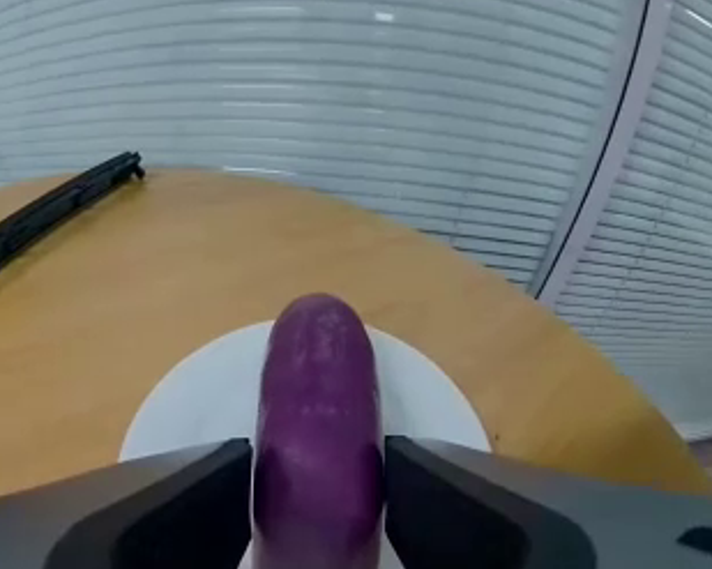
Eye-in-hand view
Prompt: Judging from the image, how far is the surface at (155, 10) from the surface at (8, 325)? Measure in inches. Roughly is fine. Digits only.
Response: 15

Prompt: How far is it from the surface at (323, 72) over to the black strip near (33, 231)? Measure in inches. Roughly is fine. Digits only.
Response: 13

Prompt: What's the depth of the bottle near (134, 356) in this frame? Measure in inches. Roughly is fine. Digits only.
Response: not in view

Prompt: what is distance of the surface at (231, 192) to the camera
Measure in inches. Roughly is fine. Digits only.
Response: 14

